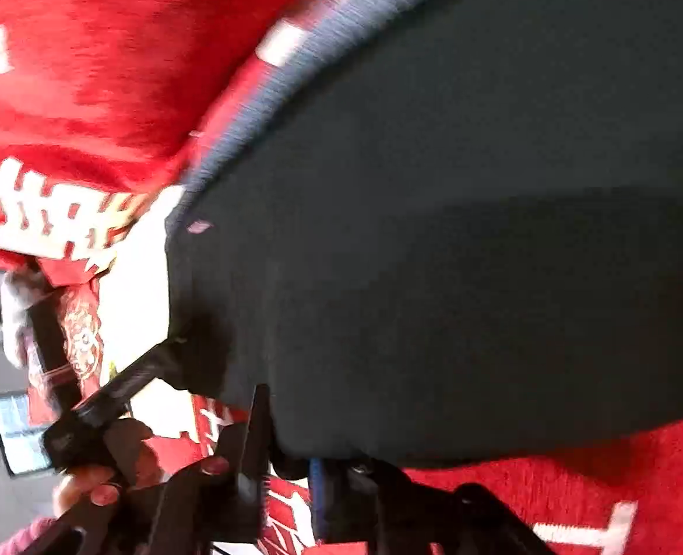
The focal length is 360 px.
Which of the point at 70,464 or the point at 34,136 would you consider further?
the point at 34,136

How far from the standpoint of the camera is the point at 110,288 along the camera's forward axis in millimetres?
665

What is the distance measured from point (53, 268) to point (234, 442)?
846mm

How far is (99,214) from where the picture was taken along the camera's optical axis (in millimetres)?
490

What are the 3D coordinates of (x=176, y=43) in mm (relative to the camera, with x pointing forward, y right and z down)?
(221, -120, -191)

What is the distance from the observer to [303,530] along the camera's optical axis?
0.207 m

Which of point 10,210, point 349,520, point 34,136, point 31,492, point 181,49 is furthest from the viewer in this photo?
point 31,492

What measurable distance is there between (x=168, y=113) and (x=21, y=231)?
0.448 meters

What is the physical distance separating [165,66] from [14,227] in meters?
0.500

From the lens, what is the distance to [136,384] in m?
0.213

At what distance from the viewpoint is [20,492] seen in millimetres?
2123

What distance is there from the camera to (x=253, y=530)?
0.200ft

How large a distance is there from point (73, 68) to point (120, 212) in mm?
335

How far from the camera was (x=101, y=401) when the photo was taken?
0.193 m

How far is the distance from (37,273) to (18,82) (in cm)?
69.5

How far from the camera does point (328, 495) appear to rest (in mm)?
71

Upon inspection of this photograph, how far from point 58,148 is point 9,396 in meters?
3.983

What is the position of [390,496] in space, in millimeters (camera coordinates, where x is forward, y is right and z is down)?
(67, 12, 46)

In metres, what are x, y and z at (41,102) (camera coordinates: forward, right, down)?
(0.233, -0.285, -0.186)

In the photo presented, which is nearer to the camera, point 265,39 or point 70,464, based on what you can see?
point 70,464

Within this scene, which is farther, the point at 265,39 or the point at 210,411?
the point at 210,411

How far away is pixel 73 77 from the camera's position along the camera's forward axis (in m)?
0.213

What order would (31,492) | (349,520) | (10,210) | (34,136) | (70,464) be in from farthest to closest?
(31,492)
(10,210)
(34,136)
(70,464)
(349,520)
